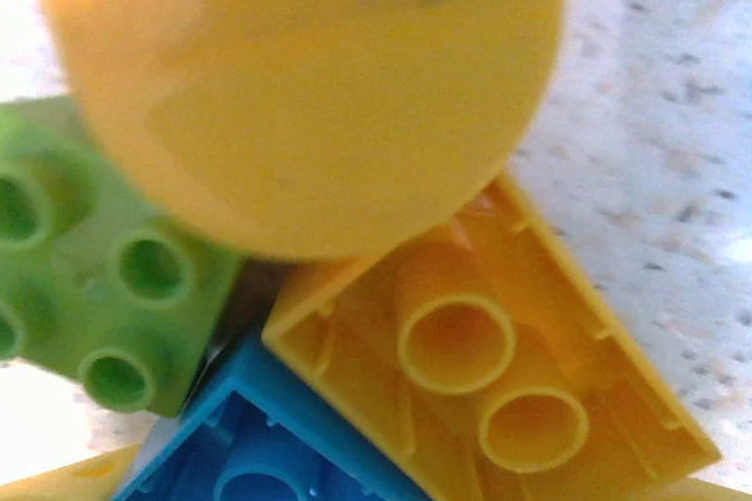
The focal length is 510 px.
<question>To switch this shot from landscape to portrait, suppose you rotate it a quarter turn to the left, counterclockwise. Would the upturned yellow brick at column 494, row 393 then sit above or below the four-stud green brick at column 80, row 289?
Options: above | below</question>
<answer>above</answer>
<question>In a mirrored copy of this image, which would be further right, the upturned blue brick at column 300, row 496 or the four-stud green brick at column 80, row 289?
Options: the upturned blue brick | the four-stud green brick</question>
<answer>the four-stud green brick</answer>
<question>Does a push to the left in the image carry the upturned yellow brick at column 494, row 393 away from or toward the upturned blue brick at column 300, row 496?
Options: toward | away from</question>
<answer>toward</answer>
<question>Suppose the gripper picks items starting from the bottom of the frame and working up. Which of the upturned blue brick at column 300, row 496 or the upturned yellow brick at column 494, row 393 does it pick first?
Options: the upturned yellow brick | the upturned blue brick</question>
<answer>the upturned blue brick</answer>
